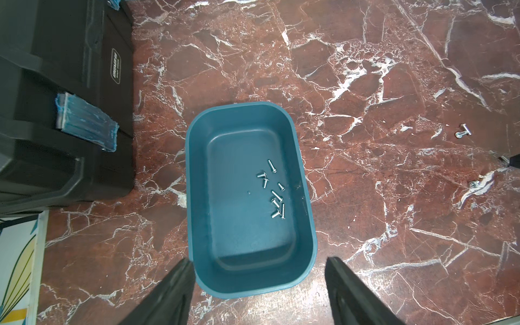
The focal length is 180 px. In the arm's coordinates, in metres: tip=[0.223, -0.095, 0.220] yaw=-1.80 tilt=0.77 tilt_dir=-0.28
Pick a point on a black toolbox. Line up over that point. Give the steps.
Black toolbox: pixel (65, 44)
Where the gripper would land: (252, 235)
Offset right in the picture ~ -0.234 m
Offset up in the picture ~ 0.215 m
Picture right, in the arm's axes = (cos(yaw), sin(yaw)) = (cos(-1.80), sin(-1.80)) = (-0.227, -0.974)
Picture up, in the arm's axes = (-sin(yaw), cos(yaw)) = (0.974, -0.227)
Move = offset right * picture right + offset up * picture up = -0.234 * (-0.227, -0.974) + 0.215 * (0.974, -0.227) = (0.263, 0.179) m
Target = tip + move = (0.223, -0.095) + (0.263, 0.179) = (0.486, 0.084) m
Length of the move = sqrt(0.263**2 + 0.179**2) = 0.318 m
Lined up already (within 0.02 m)? 0.318 >= 0.02, so no
